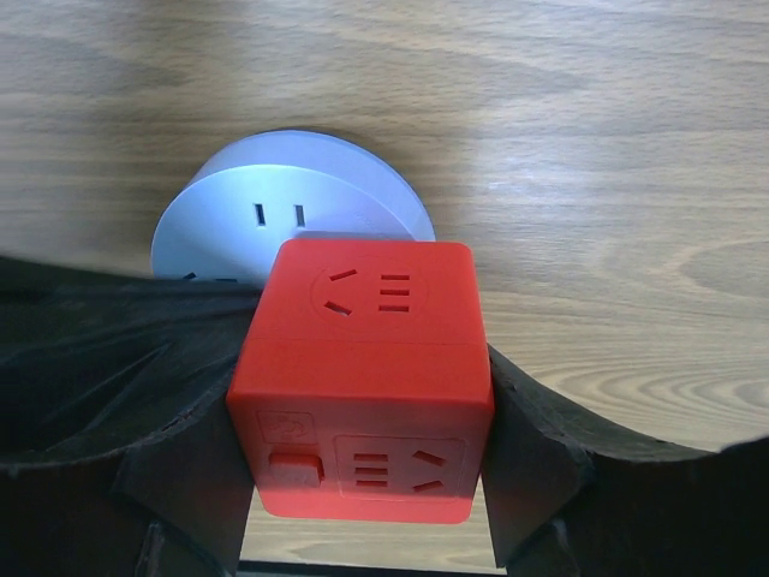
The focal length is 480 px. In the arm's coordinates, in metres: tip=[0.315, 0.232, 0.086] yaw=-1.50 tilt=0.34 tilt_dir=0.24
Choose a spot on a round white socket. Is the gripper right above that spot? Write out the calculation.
Round white socket: pixel (276, 186)
Spot straight below the gripper: (370, 353)
Gap right in the picture ≈ -0.028 m
Gap up in the picture ≈ 0.047 m
Picture right, in the arm's axes = (cos(yaw), sin(yaw)) = (cos(-1.50), sin(-1.50)) = (0.071, -0.997)
Picture up, in the arm's axes = (-sin(yaw), cos(yaw)) = (0.997, 0.071)
Move = gap right × picture right + gap up × picture up = -0.028 × (0.071, -0.997) + 0.047 × (0.997, 0.071) = (0.045, 0.031) m
Target = tip + move = (0.315, 0.232) + (0.045, 0.031) = (0.360, 0.263) m
Distance to move = √(0.045² + 0.031²) = 0.055 m
Lined up (within 0.02 m)? 0.055 ≥ 0.02, so no
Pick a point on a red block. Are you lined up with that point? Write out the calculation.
Red block: pixel (362, 402)
Spot straight below the gripper: (370, 353)
Gap right in the picture ≈ 0.002 m
Gap up in the picture ≈ 0.020 m (measured parallel to the ground, though from here the point appears below the landing spot)
Picture right, in the arm's axes = (cos(yaw), sin(yaw)) = (cos(-1.50), sin(-1.50)) = (0.071, -0.997)
Picture up, in the arm's axes = (-sin(yaw), cos(yaw)) = (0.997, 0.071)
Move = gap right × picture right + gap up × picture up = 0.002 × (0.071, -0.997) + 0.020 × (0.997, 0.071) = (0.020, -0.001) m
Target = tip + move = (0.315, 0.232) + (0.020, -0.001) = (0.335, 0.231) m
Distance to move = √(0.020² + (-0.001)²) = 0.02002 m
Lined up (within 0.02 m)? 0.02002 ≥ 0.02, so no
